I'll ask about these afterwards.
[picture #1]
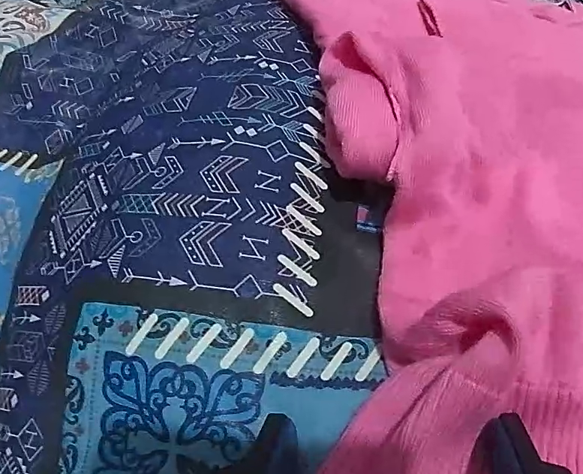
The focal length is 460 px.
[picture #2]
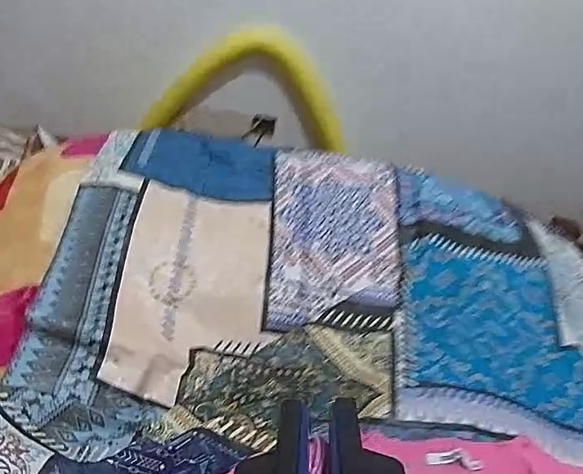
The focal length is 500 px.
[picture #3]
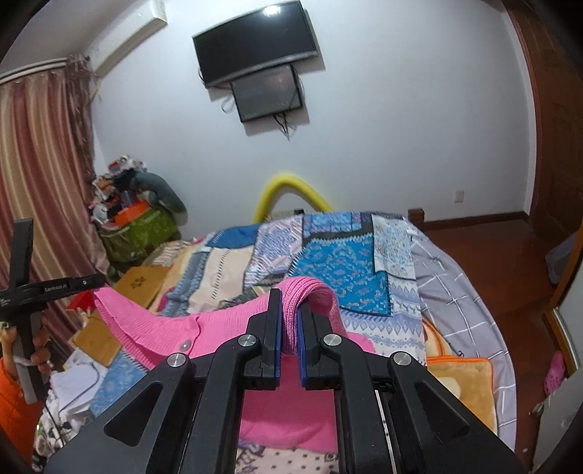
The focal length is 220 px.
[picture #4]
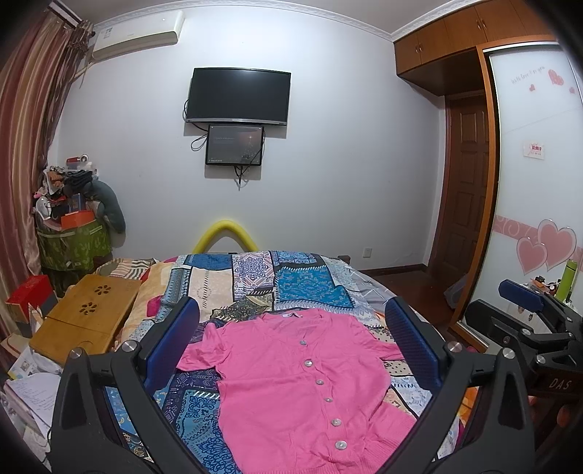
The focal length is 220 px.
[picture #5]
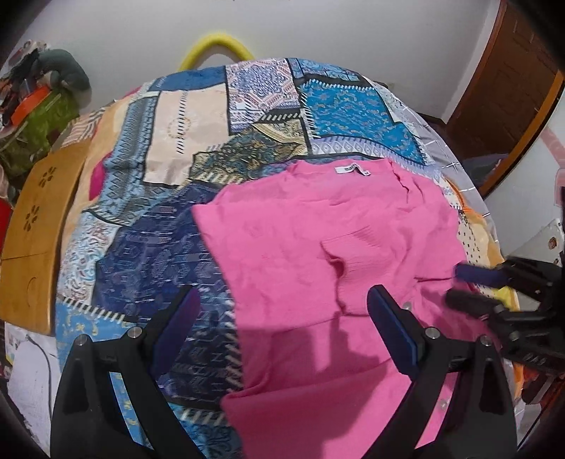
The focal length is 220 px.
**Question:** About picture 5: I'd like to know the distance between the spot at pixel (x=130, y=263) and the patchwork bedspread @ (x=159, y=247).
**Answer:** 4.6 centimetres

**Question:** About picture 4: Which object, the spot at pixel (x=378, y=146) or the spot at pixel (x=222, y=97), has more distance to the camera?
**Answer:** the spot at pixel (x=378, y=146)

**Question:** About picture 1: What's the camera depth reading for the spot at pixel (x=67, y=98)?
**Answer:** 22.4 centimetres

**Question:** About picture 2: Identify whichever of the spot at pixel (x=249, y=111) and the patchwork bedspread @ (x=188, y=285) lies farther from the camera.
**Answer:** the spot at pixel (x=249, y=111)

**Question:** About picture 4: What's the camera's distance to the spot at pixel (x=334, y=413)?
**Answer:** 25.8 centimetres

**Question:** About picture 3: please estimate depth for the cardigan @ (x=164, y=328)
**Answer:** 16.3 centimetres

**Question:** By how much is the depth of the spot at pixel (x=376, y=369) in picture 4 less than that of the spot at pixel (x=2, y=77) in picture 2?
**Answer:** 93.4 centimetres

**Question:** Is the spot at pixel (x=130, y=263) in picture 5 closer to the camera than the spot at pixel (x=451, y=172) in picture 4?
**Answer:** yes

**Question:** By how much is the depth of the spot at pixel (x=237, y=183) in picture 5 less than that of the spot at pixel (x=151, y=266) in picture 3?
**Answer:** 66.4 centimetres

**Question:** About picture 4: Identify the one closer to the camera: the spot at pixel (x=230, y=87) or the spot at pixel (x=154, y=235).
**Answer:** the spot at pixel (x=230, y=87)

